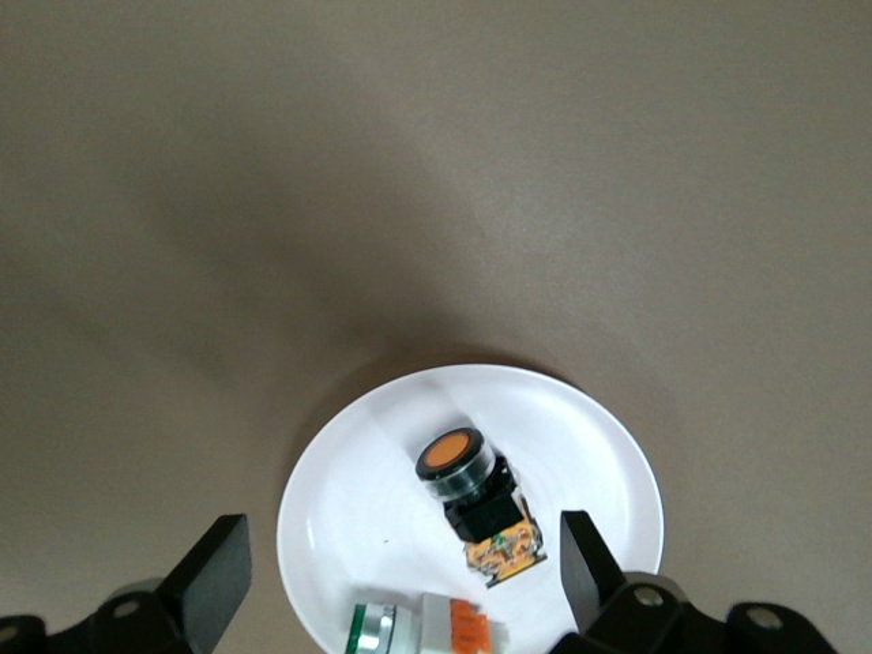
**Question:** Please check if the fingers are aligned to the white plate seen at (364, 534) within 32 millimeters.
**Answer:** no

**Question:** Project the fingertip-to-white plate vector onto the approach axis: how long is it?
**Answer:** 95 millimeters more.

